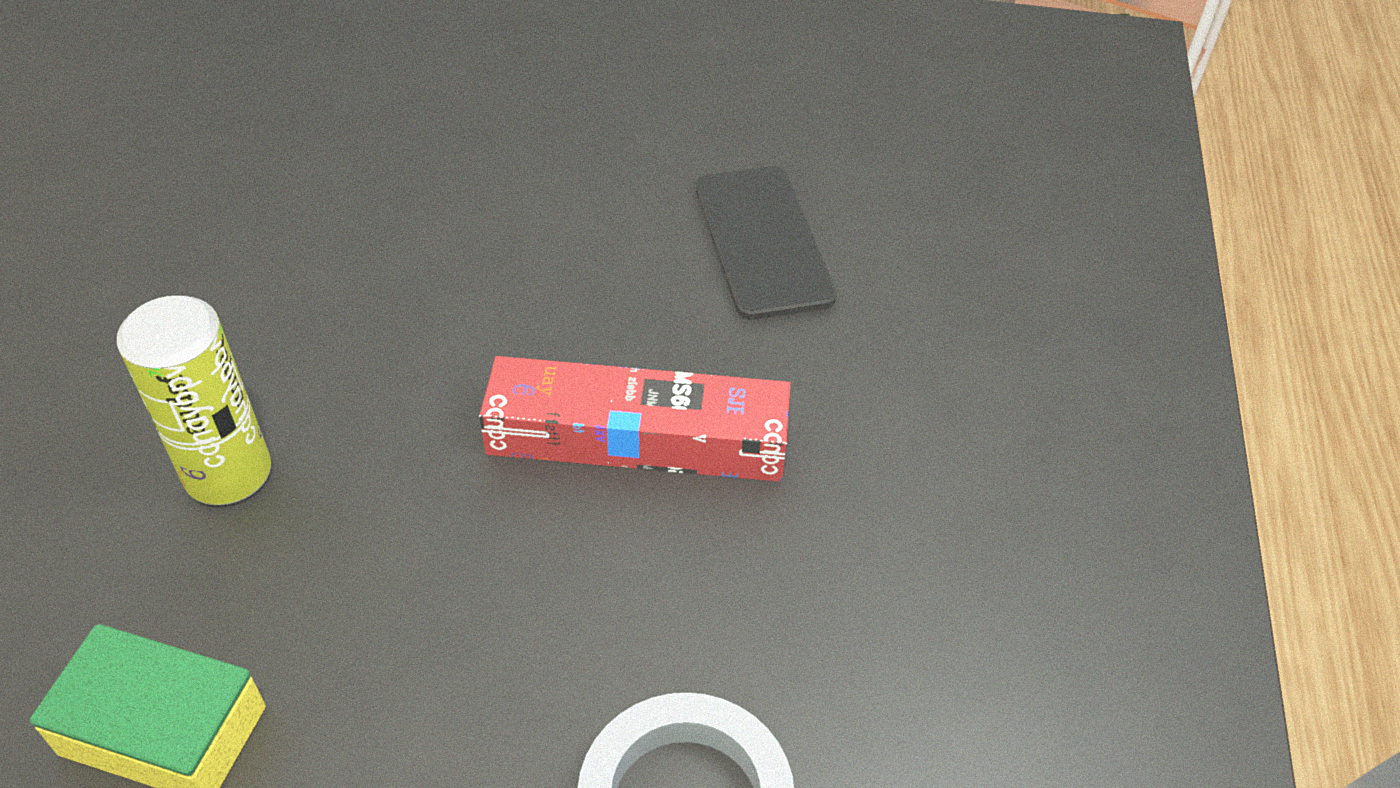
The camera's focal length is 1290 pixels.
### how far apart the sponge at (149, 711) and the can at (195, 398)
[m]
The distance from the sponge at (149, 711) to the can at (195, 398) is 0.167 m.

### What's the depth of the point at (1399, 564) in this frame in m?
The depth of the point at (1399, 564) is 1.541 m.

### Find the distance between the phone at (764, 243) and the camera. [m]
The distance between the lens and the phone at (764, 243) is 0.935 m.

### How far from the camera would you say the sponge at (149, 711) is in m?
The z-distance from the camera to the sponge at (149, 711) is 0.654 m.

